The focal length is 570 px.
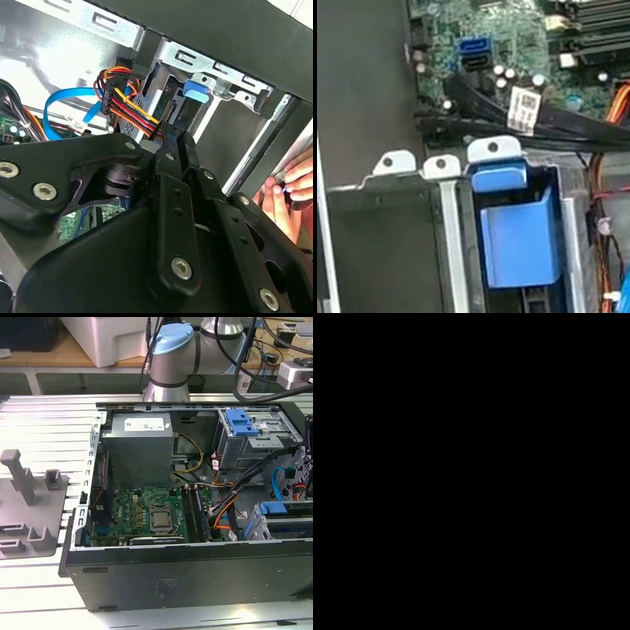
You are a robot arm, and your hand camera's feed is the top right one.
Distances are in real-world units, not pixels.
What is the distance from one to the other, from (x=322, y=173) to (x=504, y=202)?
0.196 ft

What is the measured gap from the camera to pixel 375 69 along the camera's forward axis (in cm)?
26.7

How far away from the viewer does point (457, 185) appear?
0.628 ft

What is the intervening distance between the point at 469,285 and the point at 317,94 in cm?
8.0

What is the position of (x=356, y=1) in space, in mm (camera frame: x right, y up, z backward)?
(-49, 65, -255)

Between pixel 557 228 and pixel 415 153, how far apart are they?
0.143 metres

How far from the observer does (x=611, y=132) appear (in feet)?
0.809

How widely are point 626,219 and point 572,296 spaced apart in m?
0.149

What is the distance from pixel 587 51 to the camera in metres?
0.288

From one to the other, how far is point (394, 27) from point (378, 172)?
13.3 centimetres

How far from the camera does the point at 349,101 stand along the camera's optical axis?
226 mm

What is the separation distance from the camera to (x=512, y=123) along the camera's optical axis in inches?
10.20

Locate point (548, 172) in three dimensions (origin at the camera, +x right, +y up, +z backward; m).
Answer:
(0.026, -0.006, -0.193)

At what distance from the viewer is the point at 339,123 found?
212mm

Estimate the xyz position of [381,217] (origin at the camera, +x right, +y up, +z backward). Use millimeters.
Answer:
(-44, -29, -277)

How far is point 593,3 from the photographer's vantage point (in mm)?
308

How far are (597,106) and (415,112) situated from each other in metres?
0.100

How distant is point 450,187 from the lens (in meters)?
0.189
